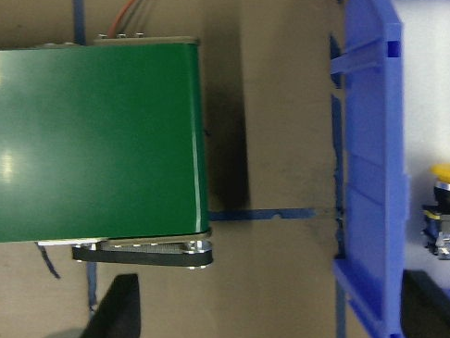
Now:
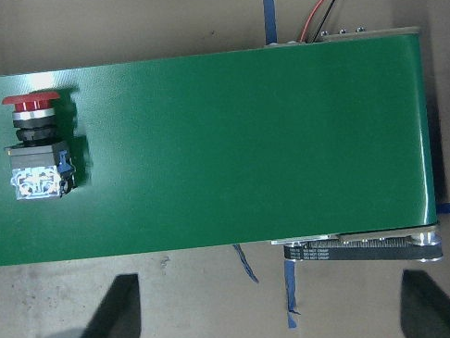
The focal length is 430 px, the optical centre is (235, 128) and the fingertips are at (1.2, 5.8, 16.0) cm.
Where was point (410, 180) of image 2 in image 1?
[180, 188]
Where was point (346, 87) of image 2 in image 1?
[117, 92]
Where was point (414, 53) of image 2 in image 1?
[190, 62]
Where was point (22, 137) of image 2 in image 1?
out of view
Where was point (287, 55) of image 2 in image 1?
[55, 57]
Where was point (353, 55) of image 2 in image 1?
[124, 60]
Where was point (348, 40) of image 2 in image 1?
[120, 45]
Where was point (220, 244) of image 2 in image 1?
out of view
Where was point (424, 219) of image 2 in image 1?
[193, 227]
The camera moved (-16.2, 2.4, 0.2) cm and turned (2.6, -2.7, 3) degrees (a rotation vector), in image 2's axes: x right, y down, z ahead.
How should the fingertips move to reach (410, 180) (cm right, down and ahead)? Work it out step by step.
In image 1: (180, 188)
Lens distortion: small
Without the rotation = (180, 188) rotated by (-2.6, 2.7, -3) degrees = (204, 210)
Shift in x = 204 - 410 = -206 px
Pixels from centre = 204 - 235 = -31 px
Depth = (focal length · move right - pixels from centre · move ahead) / shift = (430 · (-16.2) - (-31) · 0.2) / (-206) = (-6966 - (-6.2)) / (-206) = -6959.8 / (-206) = 33.8 cm
Right of the camera = (x - centre x) · depth / focal length = (410 - 235) · 33.8 / 430 = 13.8 cm
Down from the camera = (y - centre y) · depth / focal length = (180 - 128) · 33.8 / 430 = 4.1 cm
From the fingertips = (right, down, depth) - fingertips = (13.8, 4.1, 33.8) - (1.2, 5.8, 16.0) = (12.6, -1.7, 17.8) cm
If I closed now, would that point be between the fingertips? no
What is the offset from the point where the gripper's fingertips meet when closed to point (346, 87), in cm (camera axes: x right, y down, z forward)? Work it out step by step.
In image 1: (117, 92)
Lens distortion: small
Without the rotation = (117, 92) rotated by (-2.6, 2.7, -3) degrees = (138, 117)
Shift in x = 138 - 346 = -208 px
Pixels from centre = 138 - 235 = -97 px
Depth = (focal length · move right - pixels from centre · move ahead) / shift = (430 · (-16.2) - (-97) · 0.2) / (-208) = (-6966 - (-19.4)) / (-208) = -6946.6 / (-208) = 33.4 cm
Right of the camera = (x - centre x) · depth / focal length = (346 - 235) · 33.4 / 430 = 8.6 cm
Down from the camera = (y - centre y) · depth / focal length = (87 - 128) · 33.4 / 430 = -3.2 cm
From the fingertips = (right, down, depth) - fingertips = (8.6, -3.2, 33.4) - (1.2, 5.8, 16.0) = (7.4, -9.0, 17.4) cm
If I closed now, would that point be between the fingertips? no
